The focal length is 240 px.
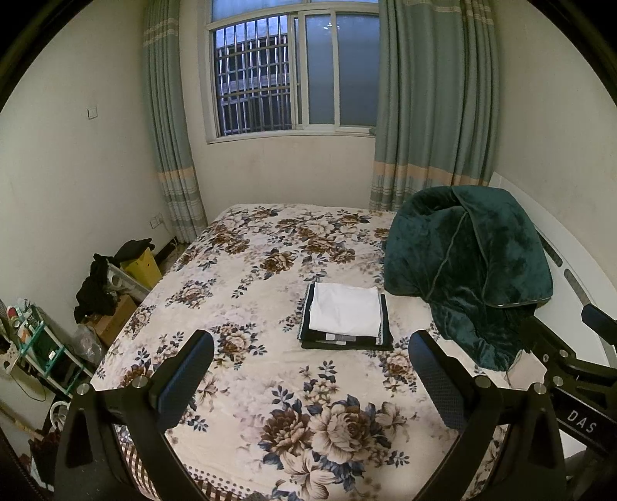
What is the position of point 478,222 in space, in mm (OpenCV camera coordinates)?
(723, -171, 826)

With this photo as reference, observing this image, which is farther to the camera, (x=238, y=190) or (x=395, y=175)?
(x=238, y=190)

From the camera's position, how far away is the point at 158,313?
0.86 metres

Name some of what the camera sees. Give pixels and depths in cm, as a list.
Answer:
- folded white garment (344, 310): 74.0 cm
- dark green blanket (470, 269): 81.1 cm
- bedspread (251, 385): 64.1 cm

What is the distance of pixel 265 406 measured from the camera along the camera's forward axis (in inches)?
23.20

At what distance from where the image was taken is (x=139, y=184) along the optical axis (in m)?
1.55

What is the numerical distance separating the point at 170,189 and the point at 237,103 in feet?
3.08

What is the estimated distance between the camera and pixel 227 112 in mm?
1611

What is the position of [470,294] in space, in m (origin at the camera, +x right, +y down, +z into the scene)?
(0.632, 0.129, 0.779)

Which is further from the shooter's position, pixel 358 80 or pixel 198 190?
pixel 198 190

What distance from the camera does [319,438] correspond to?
0.51 m

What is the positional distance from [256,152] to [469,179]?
1.58 m

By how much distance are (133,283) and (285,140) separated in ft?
4.95

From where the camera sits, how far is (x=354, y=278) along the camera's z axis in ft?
3.33

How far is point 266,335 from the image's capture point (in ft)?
2.63

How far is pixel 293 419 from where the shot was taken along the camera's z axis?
1.834ft

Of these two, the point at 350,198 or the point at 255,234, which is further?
the point at 350,198

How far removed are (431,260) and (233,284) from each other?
84.8 centimetres
